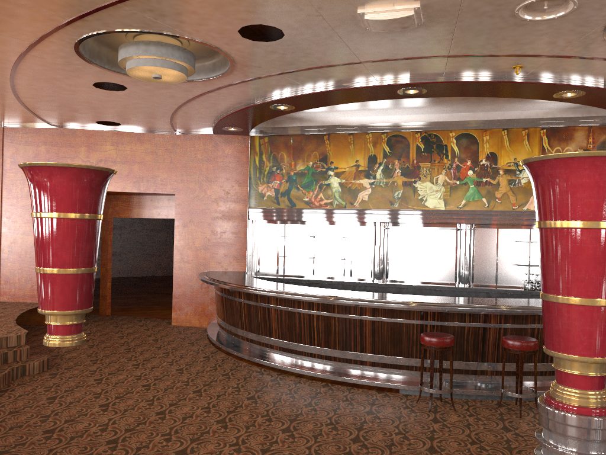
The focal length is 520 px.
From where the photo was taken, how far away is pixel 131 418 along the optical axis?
4.91m

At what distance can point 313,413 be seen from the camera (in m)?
5.19

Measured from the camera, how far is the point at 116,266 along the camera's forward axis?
777 inches

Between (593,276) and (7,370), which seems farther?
(7,370)

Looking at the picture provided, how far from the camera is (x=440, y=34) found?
475cm

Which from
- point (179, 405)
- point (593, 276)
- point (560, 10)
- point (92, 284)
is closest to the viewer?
point (593, 276)

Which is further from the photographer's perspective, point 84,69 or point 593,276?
point 84,69

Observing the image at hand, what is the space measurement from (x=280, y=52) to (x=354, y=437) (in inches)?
148

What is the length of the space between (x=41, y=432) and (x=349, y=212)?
19.4 ft

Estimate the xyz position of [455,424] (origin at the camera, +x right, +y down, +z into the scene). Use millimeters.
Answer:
(1445, 1797, 4976)

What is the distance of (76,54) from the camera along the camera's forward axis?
5.58 m

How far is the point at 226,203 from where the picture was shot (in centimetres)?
962

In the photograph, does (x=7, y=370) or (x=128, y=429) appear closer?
(x=128, y=429)

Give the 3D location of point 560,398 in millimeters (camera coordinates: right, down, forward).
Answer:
(799, 507, 1627)

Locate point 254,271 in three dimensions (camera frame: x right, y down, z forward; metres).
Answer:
(-0.92, 0.69, 9.89)

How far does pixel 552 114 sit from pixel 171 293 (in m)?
10.9

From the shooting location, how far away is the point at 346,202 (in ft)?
30.2

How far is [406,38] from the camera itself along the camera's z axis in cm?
487

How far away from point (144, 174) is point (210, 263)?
2067 mm

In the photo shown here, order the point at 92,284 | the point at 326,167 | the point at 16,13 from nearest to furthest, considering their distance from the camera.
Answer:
the point at 92,284 < the point at 16,13 < the point at 326,167

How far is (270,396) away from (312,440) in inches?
49.2

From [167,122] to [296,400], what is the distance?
18.1 ft

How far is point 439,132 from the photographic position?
8.75 metres
